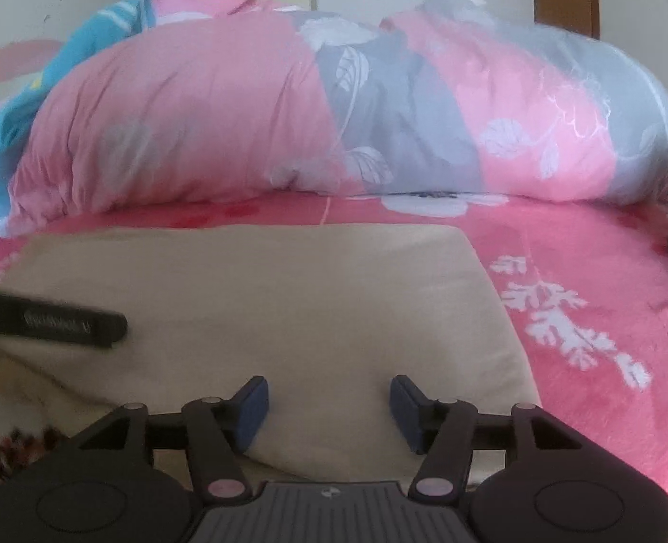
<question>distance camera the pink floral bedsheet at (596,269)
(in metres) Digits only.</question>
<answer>0.28</answer>
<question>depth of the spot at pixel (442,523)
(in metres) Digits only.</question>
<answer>0.04</answer>
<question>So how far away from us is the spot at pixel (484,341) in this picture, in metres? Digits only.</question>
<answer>0.19</answer>
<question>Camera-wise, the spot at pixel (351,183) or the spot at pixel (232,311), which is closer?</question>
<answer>spot at pixel (232,311)</answer>
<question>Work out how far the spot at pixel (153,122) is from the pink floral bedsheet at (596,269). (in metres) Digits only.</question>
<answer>0.51</answer>
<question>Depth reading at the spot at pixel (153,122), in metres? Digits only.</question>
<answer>0.36</answer>
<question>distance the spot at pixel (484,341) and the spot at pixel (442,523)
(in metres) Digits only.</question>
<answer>0.16</answer>
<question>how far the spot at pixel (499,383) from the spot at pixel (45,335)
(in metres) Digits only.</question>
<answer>0.22</answer>
